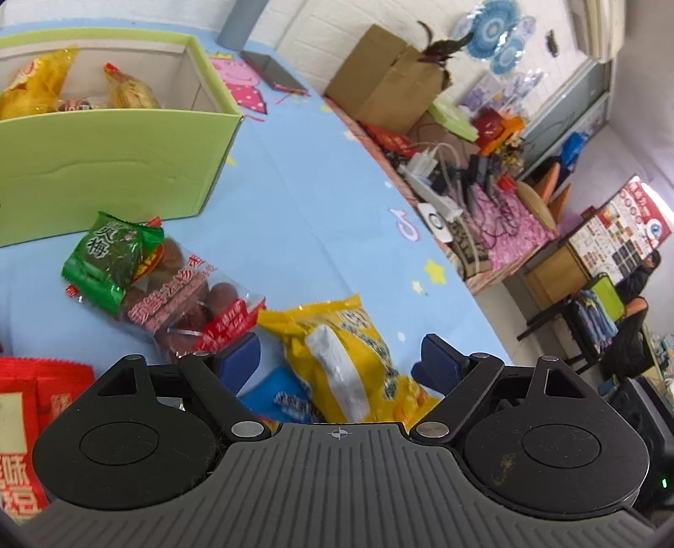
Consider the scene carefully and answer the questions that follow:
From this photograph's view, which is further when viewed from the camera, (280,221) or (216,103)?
(280,221)

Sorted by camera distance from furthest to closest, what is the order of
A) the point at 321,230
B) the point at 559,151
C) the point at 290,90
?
the point at 559,151
the point at 290,90
the point at 321,230

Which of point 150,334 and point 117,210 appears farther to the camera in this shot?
point 117,210

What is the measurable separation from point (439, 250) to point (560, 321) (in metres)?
2.469

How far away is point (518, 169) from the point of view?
4.873 ft

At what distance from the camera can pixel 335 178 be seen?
1.229ft

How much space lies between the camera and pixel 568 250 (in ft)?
6.860

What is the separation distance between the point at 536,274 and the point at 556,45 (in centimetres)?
184.7

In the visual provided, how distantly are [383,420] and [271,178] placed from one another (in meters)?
0.245

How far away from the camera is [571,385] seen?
0.070 meters

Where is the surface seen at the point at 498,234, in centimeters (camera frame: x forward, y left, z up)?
(97.0, -52.5, 10.2)

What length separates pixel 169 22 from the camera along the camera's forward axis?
0.418 metres

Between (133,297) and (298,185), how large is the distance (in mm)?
222

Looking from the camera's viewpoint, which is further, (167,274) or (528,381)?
(167,274)

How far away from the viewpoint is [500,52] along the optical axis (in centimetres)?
97.9

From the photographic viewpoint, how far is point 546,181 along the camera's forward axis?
2.297 m

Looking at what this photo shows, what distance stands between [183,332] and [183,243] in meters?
0.087

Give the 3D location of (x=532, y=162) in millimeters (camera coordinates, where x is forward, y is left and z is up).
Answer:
(2450, -1763, 956)

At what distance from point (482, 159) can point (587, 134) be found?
276.5 centimetres

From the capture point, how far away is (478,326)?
366 millimetres

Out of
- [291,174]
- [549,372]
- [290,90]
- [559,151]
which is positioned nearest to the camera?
[549,372]

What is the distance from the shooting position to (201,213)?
9.05 inches

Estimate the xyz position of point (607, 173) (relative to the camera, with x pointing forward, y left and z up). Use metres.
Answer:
(2.422, -2.885, 0.999)
